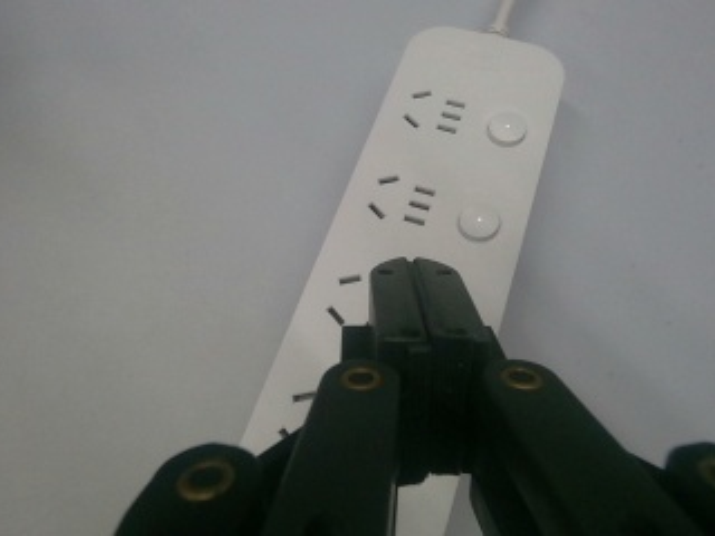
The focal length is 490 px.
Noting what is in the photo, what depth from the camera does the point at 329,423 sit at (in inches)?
2.44

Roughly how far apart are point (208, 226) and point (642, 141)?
199mm

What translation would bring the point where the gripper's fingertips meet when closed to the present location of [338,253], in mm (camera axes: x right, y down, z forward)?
(-15, -12, 61)

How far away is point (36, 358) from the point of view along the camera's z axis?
198mm

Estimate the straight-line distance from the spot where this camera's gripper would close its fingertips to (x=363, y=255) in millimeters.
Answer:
61

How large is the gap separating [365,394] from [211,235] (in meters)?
0.163

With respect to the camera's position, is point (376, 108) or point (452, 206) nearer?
point (452, 206)

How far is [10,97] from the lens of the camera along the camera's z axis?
0.827ft

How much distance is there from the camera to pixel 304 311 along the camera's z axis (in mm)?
166

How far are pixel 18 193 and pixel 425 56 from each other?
19.9 cm

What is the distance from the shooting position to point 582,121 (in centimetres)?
22.4

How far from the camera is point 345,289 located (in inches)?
6.61

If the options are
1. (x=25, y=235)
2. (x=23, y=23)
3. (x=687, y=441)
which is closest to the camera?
(x=687, y=441)

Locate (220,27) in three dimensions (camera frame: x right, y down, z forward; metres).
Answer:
(-0.074, -0.130, 0.261)

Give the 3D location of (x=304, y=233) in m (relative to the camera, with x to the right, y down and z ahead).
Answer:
(-0.023, -0.015, 0.212)

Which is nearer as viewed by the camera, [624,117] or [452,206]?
[452,206]

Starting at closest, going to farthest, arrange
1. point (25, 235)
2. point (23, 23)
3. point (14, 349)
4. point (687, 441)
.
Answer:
point (687, 441)
point (14, 349)
point (25, 235)
point (23, 23)

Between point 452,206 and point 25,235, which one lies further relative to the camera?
point 25,235

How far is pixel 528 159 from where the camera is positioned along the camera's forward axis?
0.598 feet

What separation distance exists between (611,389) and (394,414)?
0.489ft

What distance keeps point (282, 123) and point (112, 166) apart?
8.4 cm

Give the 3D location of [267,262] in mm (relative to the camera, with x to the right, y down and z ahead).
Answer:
(-39, -2, 208)

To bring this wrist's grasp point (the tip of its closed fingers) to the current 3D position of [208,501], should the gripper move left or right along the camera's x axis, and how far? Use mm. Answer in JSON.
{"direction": "left", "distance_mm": 25}

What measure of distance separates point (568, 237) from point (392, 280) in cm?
13.7

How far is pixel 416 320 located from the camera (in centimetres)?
8.0

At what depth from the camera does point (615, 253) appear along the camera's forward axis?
0.654 ft

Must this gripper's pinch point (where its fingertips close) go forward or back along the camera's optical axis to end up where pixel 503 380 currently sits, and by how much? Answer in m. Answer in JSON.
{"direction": "back", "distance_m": 0.042}
